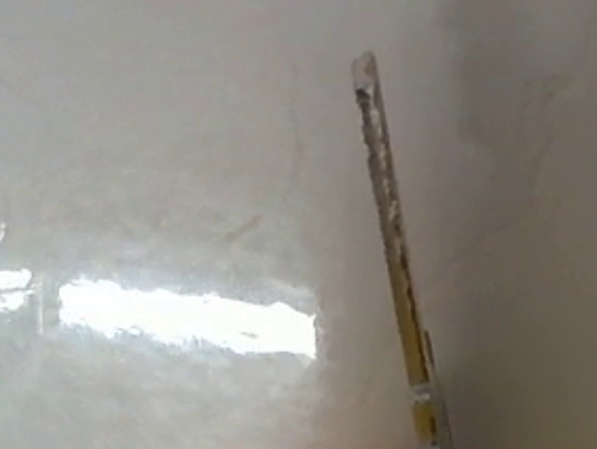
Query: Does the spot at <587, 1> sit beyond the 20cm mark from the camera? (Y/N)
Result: N
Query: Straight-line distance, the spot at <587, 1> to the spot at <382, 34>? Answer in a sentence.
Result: Measured point to point, the spot at <587, 1> and the spot at <382, 34> are 1.9cm apart.
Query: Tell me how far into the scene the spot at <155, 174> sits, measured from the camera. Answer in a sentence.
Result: From the lens, the spot at <155, 174> is about 9.0cm away.
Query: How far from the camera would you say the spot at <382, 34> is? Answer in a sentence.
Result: The spot at <382, 34> has a depth from the camera of 7.8cm.
